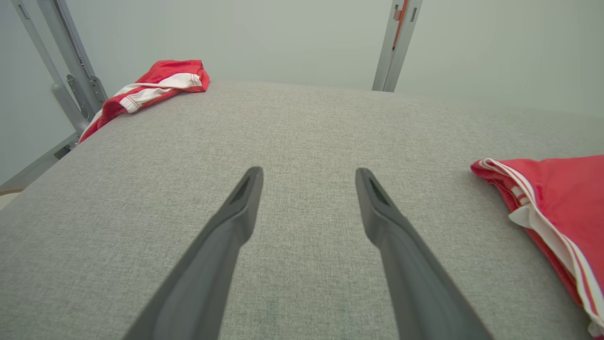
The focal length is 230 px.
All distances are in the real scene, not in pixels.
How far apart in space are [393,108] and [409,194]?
0.20 meters

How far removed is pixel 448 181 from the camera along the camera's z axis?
0.806 feet

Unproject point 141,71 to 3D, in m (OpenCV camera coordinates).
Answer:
(-0.540, -0.308, 0.764)

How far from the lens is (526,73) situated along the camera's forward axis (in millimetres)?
694

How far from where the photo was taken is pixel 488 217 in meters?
0.21

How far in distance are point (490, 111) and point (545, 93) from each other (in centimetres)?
58.6

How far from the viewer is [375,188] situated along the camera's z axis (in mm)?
91

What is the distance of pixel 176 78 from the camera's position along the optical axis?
0.40m

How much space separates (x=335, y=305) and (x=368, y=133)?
0.21m

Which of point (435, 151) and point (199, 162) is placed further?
point (435, 151)

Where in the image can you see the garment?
[561,198]

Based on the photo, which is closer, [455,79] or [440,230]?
[440,230]

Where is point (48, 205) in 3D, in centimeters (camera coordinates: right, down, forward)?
(-23.9, 4.1, 20.6)

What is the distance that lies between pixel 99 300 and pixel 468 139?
424mm

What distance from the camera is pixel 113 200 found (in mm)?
212

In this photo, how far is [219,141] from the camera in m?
0.28

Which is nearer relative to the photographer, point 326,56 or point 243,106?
point 243,106

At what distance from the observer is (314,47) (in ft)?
2.27
